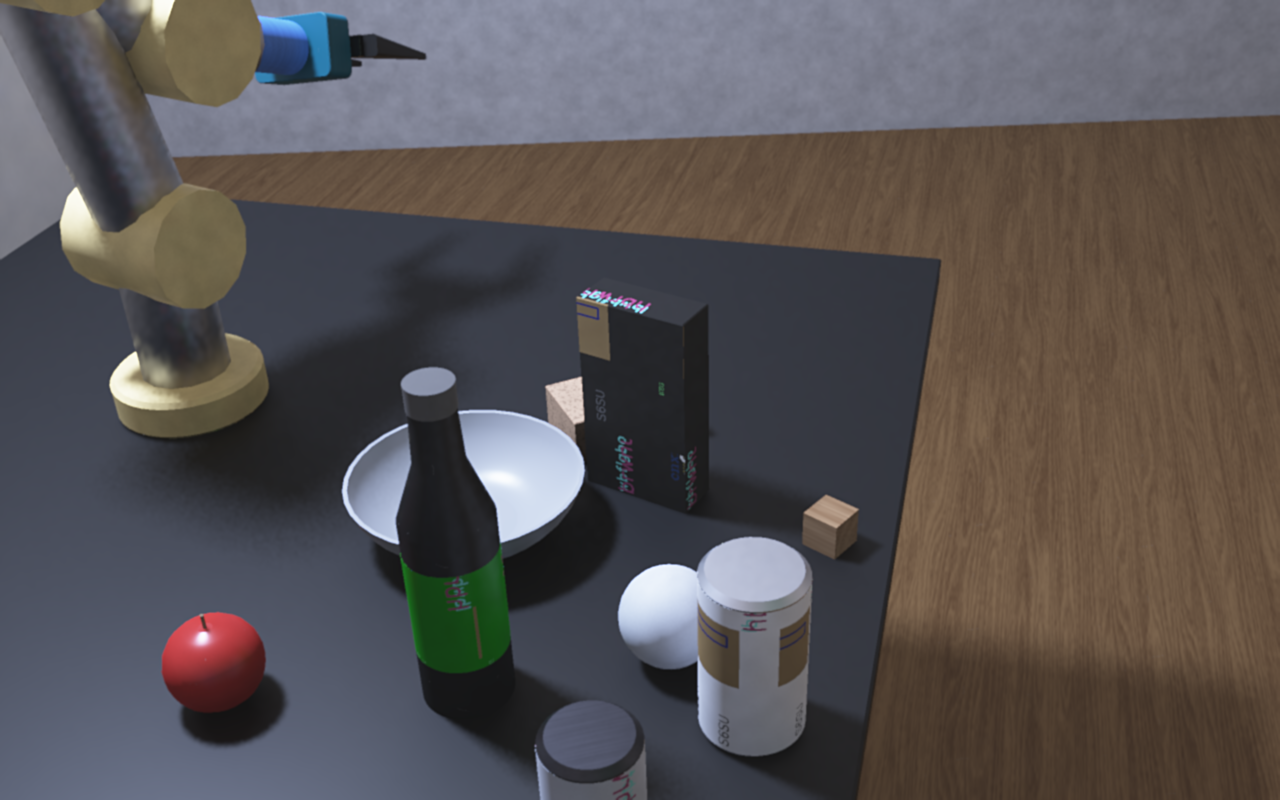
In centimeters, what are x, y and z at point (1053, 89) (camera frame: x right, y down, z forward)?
(110.9, -83.3, 357.3)

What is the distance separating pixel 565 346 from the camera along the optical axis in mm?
1235

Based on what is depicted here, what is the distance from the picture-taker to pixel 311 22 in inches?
45.17

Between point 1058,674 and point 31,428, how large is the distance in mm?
1357

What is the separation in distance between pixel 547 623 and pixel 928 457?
4.924 ft

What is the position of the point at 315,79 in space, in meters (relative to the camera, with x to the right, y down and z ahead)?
(-0.285, -0.281, 1.170)

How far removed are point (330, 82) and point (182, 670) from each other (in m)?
2.93

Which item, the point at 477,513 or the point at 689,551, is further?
the point at 689,551

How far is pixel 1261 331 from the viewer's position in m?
2.63

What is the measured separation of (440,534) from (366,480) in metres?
0.26

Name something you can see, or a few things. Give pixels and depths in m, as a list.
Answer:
- ball (661,617): 0.831 m
- bottle (452,559): 0.770 m

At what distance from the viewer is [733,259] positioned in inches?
54.24

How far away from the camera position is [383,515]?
1.00 meters

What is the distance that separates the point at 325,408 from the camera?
1.16 m

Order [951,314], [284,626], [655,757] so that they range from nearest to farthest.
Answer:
[655,757] → [284,626] → [951,314]

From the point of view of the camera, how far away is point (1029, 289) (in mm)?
2814

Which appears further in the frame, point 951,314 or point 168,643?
point 951,314

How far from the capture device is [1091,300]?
276.4 centimetres
